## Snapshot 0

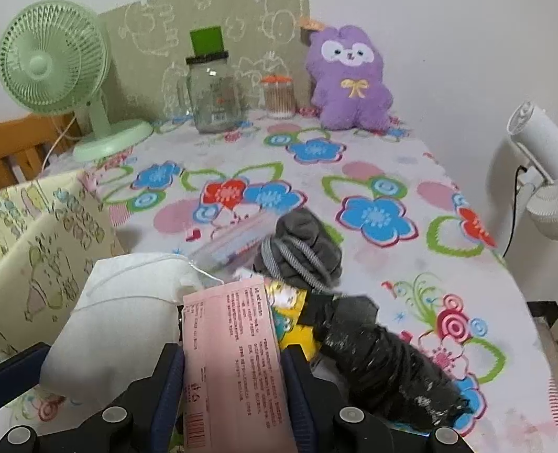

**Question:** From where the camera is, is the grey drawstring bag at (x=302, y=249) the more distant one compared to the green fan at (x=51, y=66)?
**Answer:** Nope

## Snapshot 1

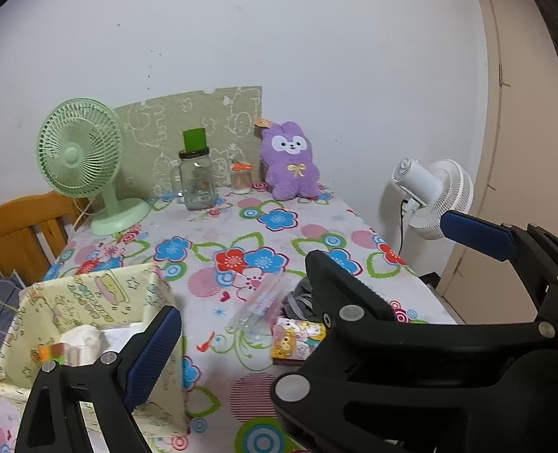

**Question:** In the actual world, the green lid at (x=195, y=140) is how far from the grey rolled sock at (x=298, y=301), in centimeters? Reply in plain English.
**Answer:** They're about 40.0 centimeters apart.

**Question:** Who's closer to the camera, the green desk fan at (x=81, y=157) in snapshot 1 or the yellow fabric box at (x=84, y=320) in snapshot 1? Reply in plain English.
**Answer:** The yellow fabric box is nearer.

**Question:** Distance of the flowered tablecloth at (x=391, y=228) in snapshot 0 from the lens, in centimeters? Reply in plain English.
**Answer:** Approximately 29.2 centimeters.

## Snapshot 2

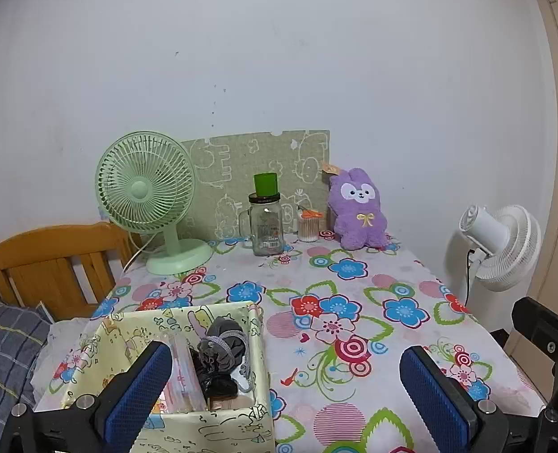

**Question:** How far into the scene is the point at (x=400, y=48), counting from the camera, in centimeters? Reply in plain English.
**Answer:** 61.6 centimeters from the camera.

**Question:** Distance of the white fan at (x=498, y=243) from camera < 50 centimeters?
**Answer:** Nope

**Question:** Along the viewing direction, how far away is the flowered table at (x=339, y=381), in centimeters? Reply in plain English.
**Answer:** 28.8 centimeters or so.

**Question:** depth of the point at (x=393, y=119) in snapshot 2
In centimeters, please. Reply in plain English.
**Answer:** Depth: 69.1 centimeters.

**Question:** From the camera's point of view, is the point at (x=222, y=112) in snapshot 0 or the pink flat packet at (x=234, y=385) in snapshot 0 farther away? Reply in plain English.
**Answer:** The point at (x=222, y=112) in snapshot 0 is further.

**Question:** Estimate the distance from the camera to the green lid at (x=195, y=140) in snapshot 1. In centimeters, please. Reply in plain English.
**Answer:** 47.2 centimeters.

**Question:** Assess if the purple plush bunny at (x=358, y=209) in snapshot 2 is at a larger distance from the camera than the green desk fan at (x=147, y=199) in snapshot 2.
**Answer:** Yep

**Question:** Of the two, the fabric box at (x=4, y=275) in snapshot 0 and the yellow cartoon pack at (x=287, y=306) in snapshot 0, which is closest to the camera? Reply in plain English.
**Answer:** The fabric box, it seems.

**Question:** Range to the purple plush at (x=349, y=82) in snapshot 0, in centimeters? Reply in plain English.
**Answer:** Estimated at 47.9 centimeters.

